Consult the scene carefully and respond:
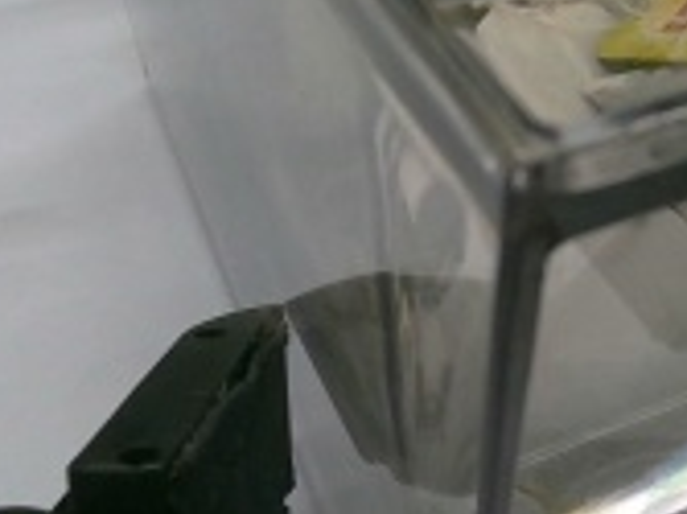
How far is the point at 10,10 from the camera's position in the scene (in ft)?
0.88

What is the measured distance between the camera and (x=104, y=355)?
17.6 centimetres

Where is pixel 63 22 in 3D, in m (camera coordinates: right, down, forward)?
(-0.076, -0.064, 0.262)

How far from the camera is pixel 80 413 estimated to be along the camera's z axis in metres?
0.17

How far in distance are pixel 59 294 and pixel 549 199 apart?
6.56 inches

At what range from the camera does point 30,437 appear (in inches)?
6.44

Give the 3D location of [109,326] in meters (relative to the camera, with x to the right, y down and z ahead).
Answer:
(-0.045, 0.014, 0.181)

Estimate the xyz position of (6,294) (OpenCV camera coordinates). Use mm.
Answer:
(-67, 8, 189)

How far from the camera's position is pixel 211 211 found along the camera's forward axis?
0.638ft

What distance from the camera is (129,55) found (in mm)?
248

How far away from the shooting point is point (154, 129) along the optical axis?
225 millimetres

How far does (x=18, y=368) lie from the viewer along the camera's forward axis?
6.90 inches

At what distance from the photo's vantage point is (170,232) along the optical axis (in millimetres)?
199
